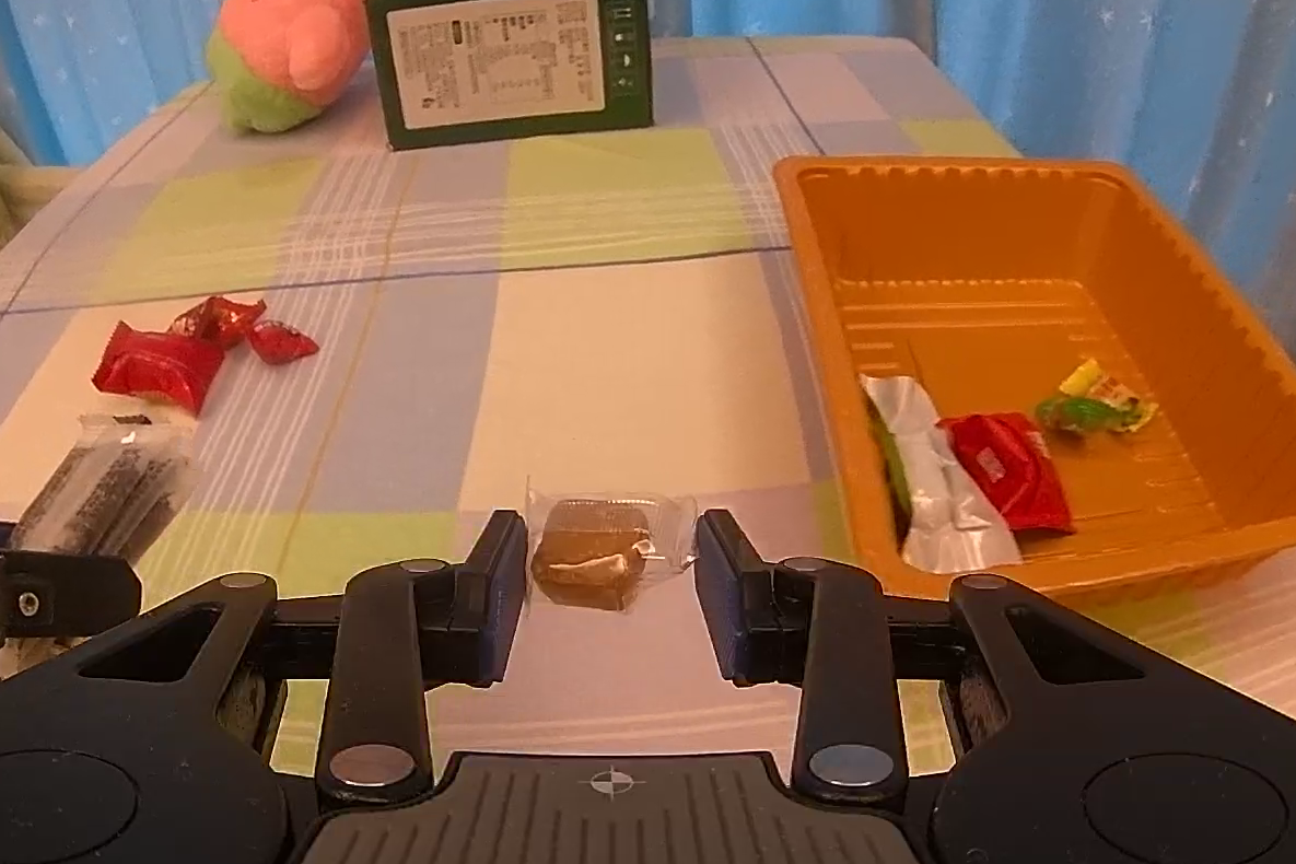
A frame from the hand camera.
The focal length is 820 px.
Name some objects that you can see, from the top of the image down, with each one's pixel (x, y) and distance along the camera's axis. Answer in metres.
red wrapped candy: [224, 322], 0.425 m
red wrapped candy: [275, 342], 0.411 m
red wrapped candy: [176, 369], 0.384 m
green wrapped candy: [1064, 412], 0.329 m
red wrapped candy: [1005, 455], 0.301 m
clear plastic snack packet: [124, 478], 0.180 m
white wrapped snack: [953, 527], 0.276 m
clear plastic snack packet: [591, 550], 0.139 m

